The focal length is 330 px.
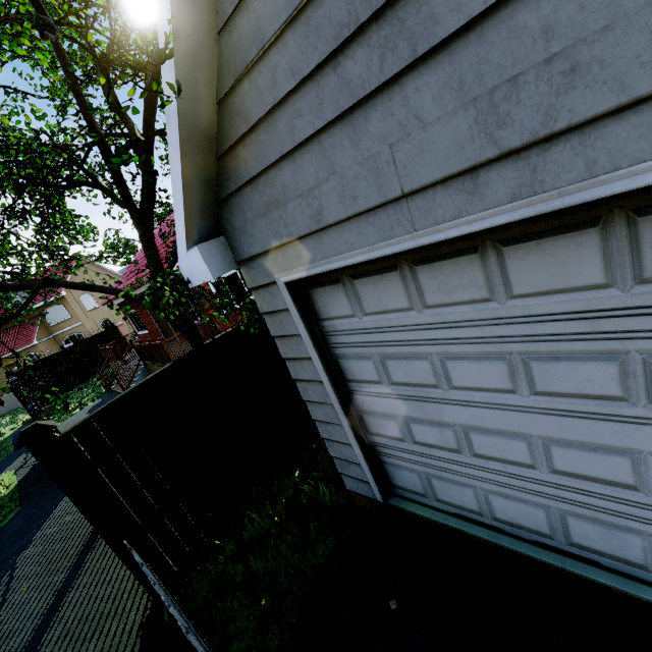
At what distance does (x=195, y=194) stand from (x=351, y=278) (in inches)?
54.4

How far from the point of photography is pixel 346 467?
11.4ft

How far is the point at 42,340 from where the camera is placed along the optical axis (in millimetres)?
29766

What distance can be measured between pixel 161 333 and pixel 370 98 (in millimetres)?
17013

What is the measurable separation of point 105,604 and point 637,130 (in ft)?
22.0

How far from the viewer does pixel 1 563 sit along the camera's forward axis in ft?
20.1

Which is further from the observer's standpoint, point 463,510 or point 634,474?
point 463,510

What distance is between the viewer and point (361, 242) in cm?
200

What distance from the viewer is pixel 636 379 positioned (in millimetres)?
1575

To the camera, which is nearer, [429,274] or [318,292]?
[429,274]

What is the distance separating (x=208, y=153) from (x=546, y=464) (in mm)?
3155

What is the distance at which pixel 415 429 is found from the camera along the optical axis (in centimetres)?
272

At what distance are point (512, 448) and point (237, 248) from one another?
2.59 meters

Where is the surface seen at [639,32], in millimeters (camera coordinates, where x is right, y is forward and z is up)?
(972, 1012, 912)

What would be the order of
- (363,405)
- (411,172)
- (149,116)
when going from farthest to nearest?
(149,116) > (363,405) > (411,172)

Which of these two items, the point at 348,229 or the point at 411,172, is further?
the point at 348,229

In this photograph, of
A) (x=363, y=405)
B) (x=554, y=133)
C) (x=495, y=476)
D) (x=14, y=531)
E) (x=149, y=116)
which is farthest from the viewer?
(x=14, y=531)

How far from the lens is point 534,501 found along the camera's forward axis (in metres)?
2.32

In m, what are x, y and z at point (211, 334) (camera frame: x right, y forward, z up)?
(-4.27, 12.13, -0.32)

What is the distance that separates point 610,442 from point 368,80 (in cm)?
228

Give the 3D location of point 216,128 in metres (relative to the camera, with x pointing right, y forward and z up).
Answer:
(-0.78, 2.32, 1.40)

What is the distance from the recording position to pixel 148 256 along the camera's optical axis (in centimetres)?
462

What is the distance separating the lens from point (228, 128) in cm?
224
